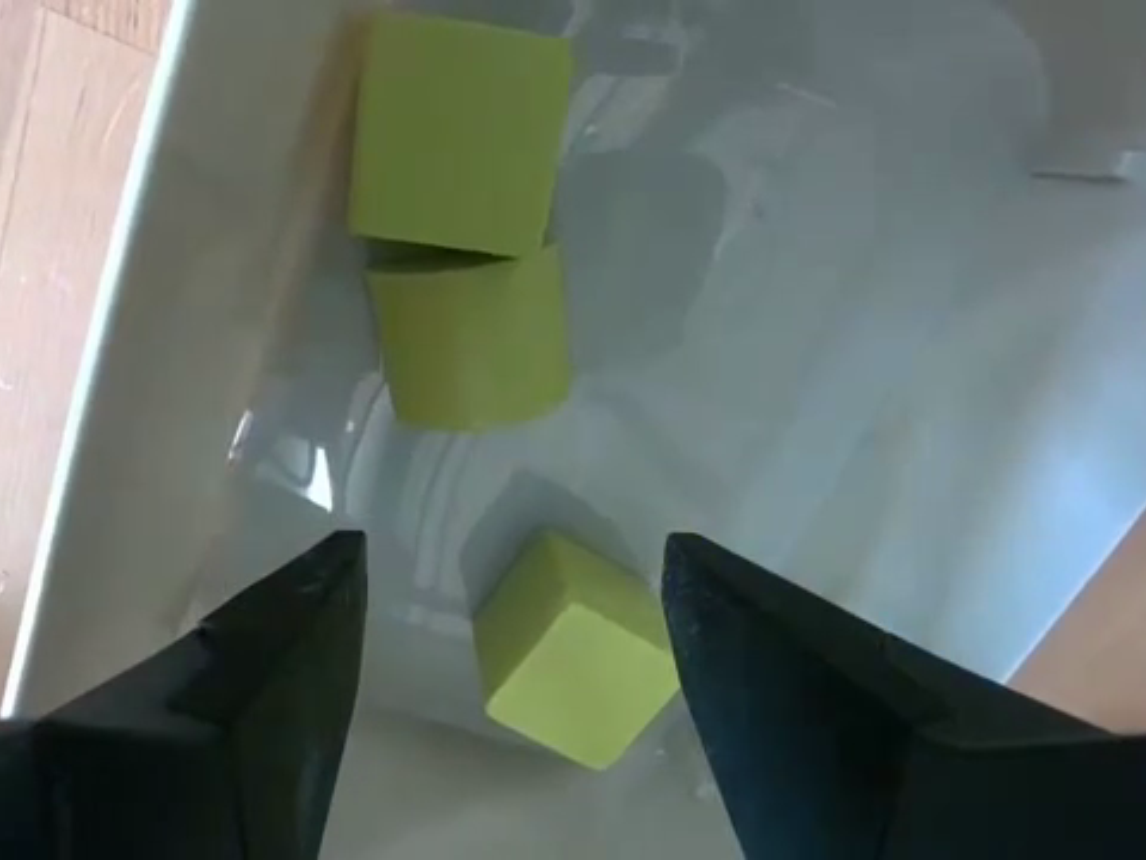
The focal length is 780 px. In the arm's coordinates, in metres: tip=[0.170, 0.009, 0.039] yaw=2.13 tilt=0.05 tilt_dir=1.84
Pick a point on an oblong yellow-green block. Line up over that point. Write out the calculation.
Oblong yellow-green block: pixel (471, 311)
Spot straight below the gripper: (496, 433)
Gap right in the picture: about -0.007 m
Gap up in the picture: about 0.032 m
Picture right, in the arm's axes = (cos(yaw), sin(yaw)) = (cos(2.13), sin(2.13)) = (-0.531, 0.848)
Picture up, in the arm's axes = (-sin(yaw), cos(yaw)) = (-0.848, -0.531)
Move = gap right * picture right + gap up * picture up = -0.007 * (-0.531, 0.848) + 0.032 * (-0.848, -0.531) = (-0.023, -0.023) m
Target = tip + move = (0.170, 0.009) + (-0.023, -0.023) = (0.147, -0.014) m
Length of the move = sqrt((-0.023)^2 + (-0.023)^2) = 0.033 m
Lined up before moving (within 0.02 m)? 0.033 >= 0.02, so no
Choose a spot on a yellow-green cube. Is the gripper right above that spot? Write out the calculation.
Yellow-green cube: pixel (466, 82)
Spot straight below the gripper: (496, 433)
Gap right in the picture: about -0.008 m
Gap up in the picture: about 0.065 m
Picture right, in the arm's axes = (cos(yaw), sin(yaw)) = (cos(2.13), sin(2.13)) = (-0.531, 0.848)
Picture up, in the arm's axes = (-sin(yaw), cos(yaw)) = (-0.848, -0.531)
Move = gap right * picture right + gap up * picture up = -0.008 * (-0.531, 0.848) + 0.065 * (-0.848, -0.531) = (-0.051, -0.041) m
Target = tip + move = (0.170, 0.009) + (-0.051, -0.041) = (0.119, -0.032) m
Length of the move = sqrt((-0.051)^2 + (-0.041)^2) = 0.065 m
Lined up (within 0.02 m)? 0.065 >= 0.02, so no
